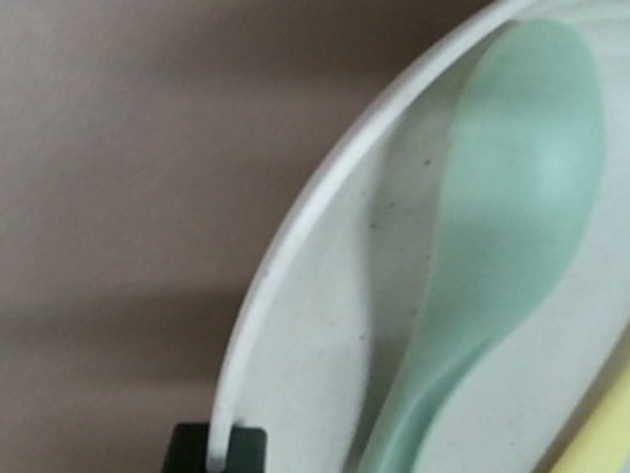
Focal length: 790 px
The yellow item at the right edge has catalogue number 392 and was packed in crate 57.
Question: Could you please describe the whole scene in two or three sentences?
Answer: A pale green spoon lies in a white dish with small dark specks, and part of a yellow item shows at the right edge. The background is a plain brownish surface with soft shadows. A black piece, probably a gripper finger, is at the dish's rim near the bottom left.

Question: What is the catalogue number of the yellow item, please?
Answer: Catalogue number 392

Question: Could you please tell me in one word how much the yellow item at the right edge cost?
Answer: Unknown

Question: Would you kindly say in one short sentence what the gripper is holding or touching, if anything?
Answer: The black gripper finger appears to be touching the rim of the white dish.

Question: how far away is point <359, 437> from the camera in this shot
Answer in meters. Format: JSON
Answer: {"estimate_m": 0.179}

